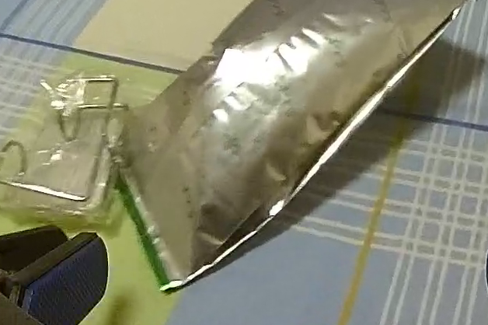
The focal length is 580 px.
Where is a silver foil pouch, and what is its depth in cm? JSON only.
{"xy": [219, 152], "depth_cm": 24.6}
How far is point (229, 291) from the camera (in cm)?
23.8
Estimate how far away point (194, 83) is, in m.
0.265
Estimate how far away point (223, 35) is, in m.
0.273
